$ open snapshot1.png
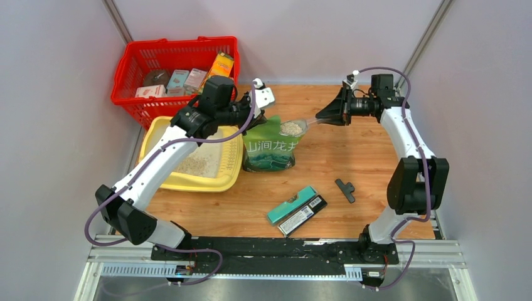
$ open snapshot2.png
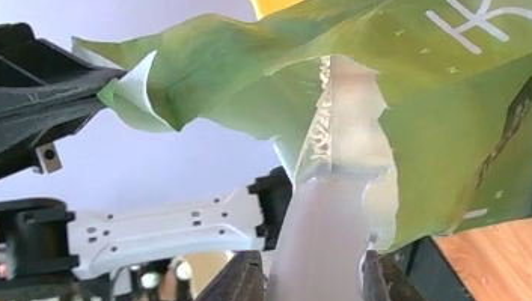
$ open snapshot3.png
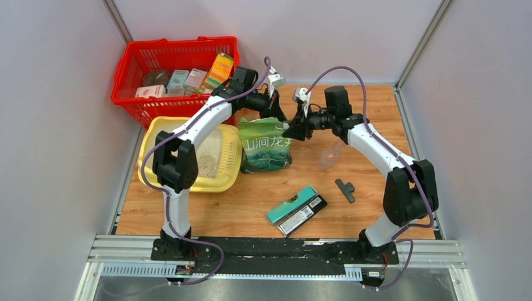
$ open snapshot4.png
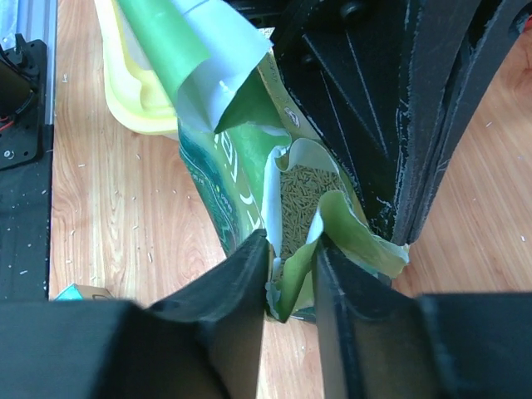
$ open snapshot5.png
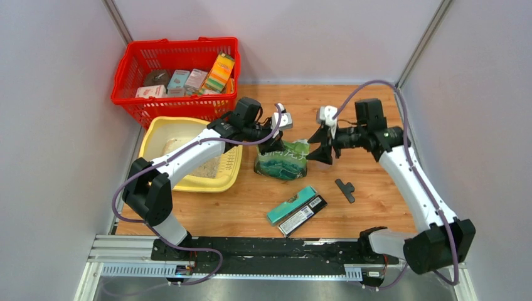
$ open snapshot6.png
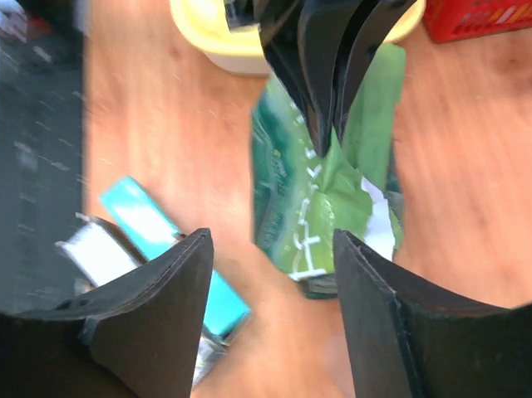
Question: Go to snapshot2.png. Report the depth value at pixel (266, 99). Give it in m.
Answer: Roughly 0.243 m.

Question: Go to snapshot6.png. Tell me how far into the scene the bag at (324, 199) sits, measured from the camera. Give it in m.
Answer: Roughly 0.215 m.

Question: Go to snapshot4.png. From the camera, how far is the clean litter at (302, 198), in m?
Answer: Roughly 0.128 m.

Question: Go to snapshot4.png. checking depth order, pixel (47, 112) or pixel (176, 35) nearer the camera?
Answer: Pixel (176, 35).

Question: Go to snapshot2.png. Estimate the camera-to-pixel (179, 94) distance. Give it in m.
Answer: Roughly 0.260 m.

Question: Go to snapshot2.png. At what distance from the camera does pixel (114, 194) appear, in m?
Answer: Roughly 1.037 m.

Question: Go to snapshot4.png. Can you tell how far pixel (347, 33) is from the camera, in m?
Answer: Roughly 0.108 m.

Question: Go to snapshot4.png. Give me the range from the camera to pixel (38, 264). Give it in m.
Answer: Roughly 0.413 m.

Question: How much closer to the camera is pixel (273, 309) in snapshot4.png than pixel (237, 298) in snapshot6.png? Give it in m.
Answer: 0.215 m.

